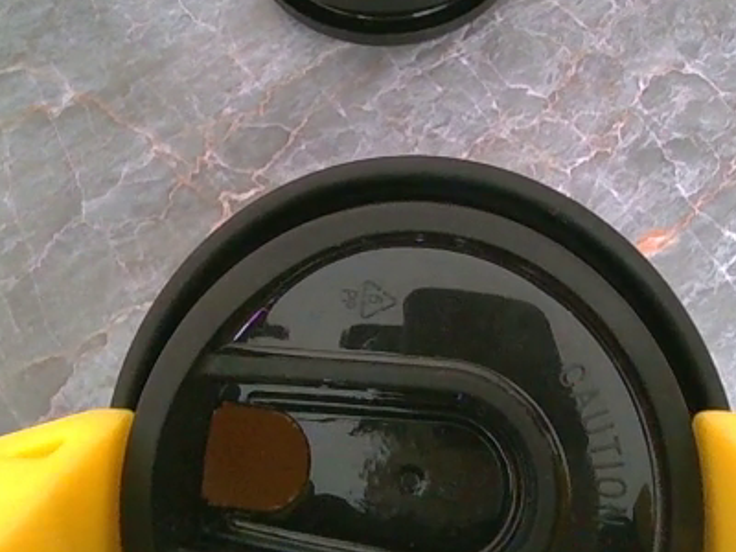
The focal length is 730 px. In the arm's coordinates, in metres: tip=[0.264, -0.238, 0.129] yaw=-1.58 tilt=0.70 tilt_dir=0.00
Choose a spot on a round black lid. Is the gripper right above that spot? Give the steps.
Round black lid: pixel (413, 346)
Going straight down, the gripper lands at: (412, 448)
Gap right in the image ≈ 0.001 m
Gap up in the image ≈ 0.013 m
Image right, in the arm's axes = (cos(yaw), sin(yaw)) = (cos(-1.58), sin(-1.58)) = (-0.009, -1.000)
Image up, in the arm's axes = (-sin(yaw), cos(yaw)) = (1.000, -0.009)
Move = gap right · image right + gap up · image up = 0.001 · (-0.009, -1.000) + 0.013 · (1.000, -0.009) = (0.013, -0.001) m
New position = tip + move = (0.264, -0.238) + (0.013, -0.001) = (0.277, -0.239) m
Length of the move = √(0.013² + (-0.001)²) = 0.013 m
Lined up (within 0.02 m)? 0.013 < 0.02, so yes
